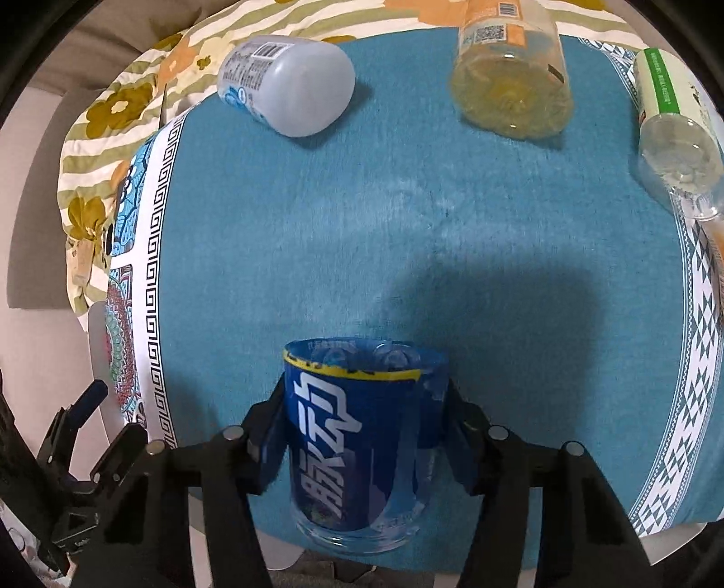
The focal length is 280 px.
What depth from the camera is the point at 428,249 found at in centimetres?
12.7

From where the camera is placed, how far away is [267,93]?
0.322ft

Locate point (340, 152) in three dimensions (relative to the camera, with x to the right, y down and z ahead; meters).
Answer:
(-0.013, -0.088, 0.140)

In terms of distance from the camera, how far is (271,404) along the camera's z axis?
92mm

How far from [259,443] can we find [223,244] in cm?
14.2

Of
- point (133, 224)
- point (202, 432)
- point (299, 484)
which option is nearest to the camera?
point (299, 484)

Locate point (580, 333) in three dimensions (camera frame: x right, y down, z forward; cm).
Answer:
(10.6, 1.2, 10.4)

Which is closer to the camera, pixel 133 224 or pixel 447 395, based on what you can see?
pixel 447 395

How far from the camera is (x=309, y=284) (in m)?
0.147

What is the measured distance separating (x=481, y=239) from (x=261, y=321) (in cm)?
12.9

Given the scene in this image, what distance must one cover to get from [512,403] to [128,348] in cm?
34.4

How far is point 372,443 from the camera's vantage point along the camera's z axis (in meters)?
0.076

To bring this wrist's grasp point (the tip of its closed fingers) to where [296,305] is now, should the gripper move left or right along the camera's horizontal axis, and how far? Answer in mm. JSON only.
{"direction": "left", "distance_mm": 38}

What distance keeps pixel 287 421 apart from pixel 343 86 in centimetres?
16.5

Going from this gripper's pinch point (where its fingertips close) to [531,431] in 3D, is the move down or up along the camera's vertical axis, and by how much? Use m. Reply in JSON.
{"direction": "down", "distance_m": 0.026}

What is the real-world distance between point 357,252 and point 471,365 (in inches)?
3.09

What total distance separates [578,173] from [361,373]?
146mm

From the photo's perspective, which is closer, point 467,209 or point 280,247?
point 467,209

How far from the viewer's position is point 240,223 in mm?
163

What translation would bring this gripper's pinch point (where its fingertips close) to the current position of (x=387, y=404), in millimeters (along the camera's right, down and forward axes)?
(6, -9, -53)

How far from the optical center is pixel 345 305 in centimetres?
14.1

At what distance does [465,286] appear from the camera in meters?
0.123

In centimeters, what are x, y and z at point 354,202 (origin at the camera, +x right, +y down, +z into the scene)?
(-0.5, -5.5, 13.8)

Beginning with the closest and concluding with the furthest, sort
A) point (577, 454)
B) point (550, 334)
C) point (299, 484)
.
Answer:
point (577, 454), point (299, 484), point (550, 334)

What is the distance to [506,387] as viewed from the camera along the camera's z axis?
0.117 meters

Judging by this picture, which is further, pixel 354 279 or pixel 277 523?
pixel 277 523

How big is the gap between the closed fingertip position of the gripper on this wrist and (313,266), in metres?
0.067
